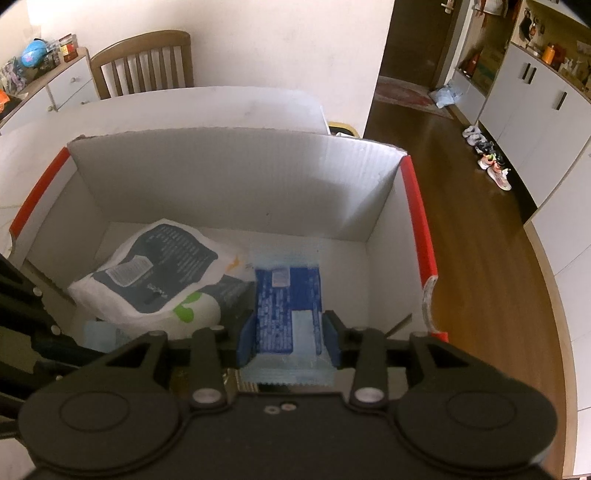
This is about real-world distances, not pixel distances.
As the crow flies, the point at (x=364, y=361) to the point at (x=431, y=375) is 2 cm.
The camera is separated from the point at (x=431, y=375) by 6 cm.
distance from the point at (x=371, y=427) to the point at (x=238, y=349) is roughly 6 cm
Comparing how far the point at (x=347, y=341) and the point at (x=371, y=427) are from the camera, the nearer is the point at (x=371, y=427).
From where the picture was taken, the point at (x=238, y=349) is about 9 cm away.
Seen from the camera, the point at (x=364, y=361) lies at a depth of 8 cm.
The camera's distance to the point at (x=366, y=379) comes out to 7 cm.
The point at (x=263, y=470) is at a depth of 4 cm.
